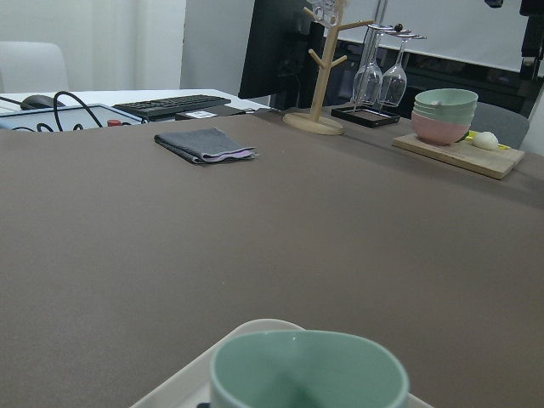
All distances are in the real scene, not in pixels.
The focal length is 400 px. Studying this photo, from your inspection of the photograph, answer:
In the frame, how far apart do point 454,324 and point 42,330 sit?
0.309 m

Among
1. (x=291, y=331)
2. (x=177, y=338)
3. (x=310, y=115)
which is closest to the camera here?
(x=291, y=331)

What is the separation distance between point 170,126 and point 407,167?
1.486 ft

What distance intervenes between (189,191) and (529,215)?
1.719 ft

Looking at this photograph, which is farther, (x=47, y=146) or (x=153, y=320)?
(x=47, y=146)

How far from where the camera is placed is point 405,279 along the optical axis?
0.383 metres

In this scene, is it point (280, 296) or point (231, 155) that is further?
point (231, 155)

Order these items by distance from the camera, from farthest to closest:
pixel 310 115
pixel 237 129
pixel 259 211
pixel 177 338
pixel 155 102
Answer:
pixel 155 102 > pixel 310 115 > pixel 237 129 > pixel 259 211 > pixel 177 338

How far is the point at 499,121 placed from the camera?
1.998 meters

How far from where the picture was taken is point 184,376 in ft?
0.739

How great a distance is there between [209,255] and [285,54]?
32.87 inches

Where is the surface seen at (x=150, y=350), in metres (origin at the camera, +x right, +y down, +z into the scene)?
(-0.077, 0.091, 0.250)

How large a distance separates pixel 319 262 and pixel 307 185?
20.6 cm

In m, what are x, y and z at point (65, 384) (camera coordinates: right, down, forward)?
(-0.115, 0.099, 0.219)

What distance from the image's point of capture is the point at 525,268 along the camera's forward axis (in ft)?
1.474

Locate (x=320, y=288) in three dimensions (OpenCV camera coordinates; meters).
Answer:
(0.042, 0.072, 0.344)

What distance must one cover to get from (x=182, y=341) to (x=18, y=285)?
129 mm

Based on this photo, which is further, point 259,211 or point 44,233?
point 259,211

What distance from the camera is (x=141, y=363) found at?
0.788 ft

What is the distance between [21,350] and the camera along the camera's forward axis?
0.767 feet

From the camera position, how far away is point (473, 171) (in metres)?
0.809

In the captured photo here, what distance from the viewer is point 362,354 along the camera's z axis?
173 millimetres

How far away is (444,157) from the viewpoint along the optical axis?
84.0cm
